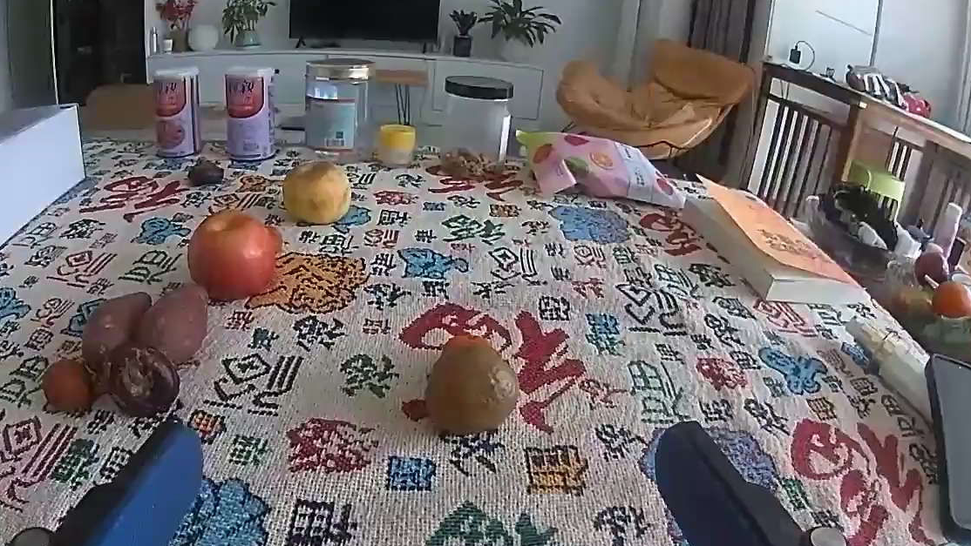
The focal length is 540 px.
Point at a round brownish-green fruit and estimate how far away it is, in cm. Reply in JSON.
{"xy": [472, 388], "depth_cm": 26.5}
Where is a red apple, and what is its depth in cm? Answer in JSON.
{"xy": [231, 247], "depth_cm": 35.7}
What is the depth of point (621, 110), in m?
2.148
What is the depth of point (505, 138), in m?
0.645
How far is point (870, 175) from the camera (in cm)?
149.5
